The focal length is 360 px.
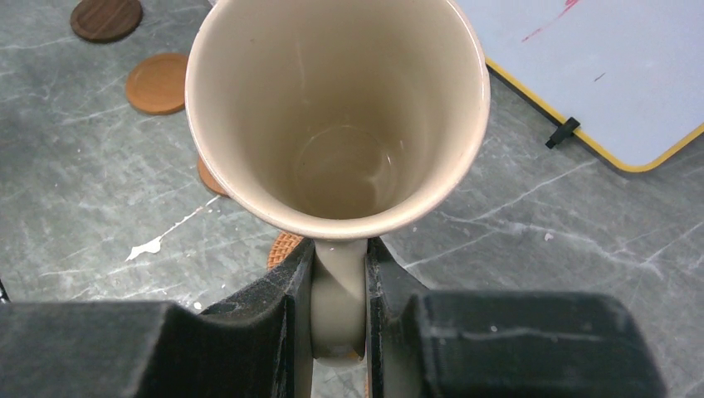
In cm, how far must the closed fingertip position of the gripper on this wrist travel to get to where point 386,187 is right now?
4.5

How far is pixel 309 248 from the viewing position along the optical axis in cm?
12.4

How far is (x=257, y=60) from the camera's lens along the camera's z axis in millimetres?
127

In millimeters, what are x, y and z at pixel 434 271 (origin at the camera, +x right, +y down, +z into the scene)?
(76, 74, 360)

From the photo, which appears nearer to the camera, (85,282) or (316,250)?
(316,250)

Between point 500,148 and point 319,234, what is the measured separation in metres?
0.37

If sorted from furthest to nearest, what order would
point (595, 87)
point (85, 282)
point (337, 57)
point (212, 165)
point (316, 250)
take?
point (595, 87)
point (85, 282)
point (337, 57)
point (316, 250)
point (212, 165)

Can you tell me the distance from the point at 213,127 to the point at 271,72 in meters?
0.04

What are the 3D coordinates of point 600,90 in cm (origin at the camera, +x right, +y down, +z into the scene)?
(25.6, -11.3, 37.7)

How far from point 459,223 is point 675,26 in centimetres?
26.9

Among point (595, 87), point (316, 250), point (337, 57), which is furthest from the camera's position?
point (595, 87)

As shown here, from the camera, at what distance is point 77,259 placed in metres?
0.36

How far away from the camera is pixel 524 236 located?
0.38 meters

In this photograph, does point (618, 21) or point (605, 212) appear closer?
point (618, 21)

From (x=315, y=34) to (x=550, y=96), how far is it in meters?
0.36

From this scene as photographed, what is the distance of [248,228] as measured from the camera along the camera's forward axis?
373 millimetres

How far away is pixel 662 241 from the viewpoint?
0.38 meters

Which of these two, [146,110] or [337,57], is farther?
[146,110]

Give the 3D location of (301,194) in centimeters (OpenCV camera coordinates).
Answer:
(-2.9, -0.2, 18.6)

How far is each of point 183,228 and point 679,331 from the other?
1.644ft

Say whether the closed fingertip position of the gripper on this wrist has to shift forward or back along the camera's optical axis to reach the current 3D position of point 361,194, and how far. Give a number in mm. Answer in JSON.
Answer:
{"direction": "forward", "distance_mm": 37}

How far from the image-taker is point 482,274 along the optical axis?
36.0cm

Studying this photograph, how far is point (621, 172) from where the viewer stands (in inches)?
16.09

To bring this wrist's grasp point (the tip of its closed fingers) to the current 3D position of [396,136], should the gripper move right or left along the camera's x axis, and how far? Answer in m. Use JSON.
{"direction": "right", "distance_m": 0.024}

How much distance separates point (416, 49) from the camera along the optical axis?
0.14 metres

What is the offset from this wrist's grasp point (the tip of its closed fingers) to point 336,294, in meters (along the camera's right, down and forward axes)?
(-0.002, 0.014, -0.030)

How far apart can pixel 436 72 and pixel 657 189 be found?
16.16 inches
